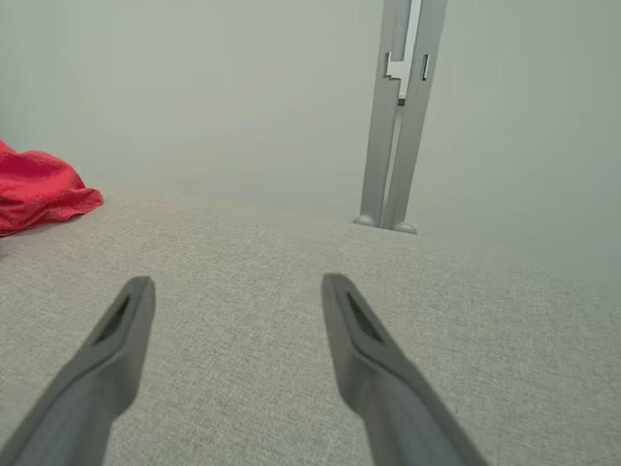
**Question:** Depth check: is point [284, 201] in front of point [499, 287] from the camera's point of view?
**Answer:** No.

**Question:** Estimate the true distance between point [522, 122] and point [284, 201].
**Answer:** 0.390 meters.

**Question:** which one closer to camera, point [329, 66] or point [182, 116]?
**Answer:** Point [329, 66].

**Question:** Report the depth value at point [522, 122].
**Answer:** 0.663 meters.

**Question:** Point [405, 139] and point [586, 413]: which of them is farther from the lens?
**Answer:** Point [405, 139].

**Question:** If you stretched a string from point [586, 413] straight to point [499, 287], how long would it be?
**Answer:** 0.124 meters.

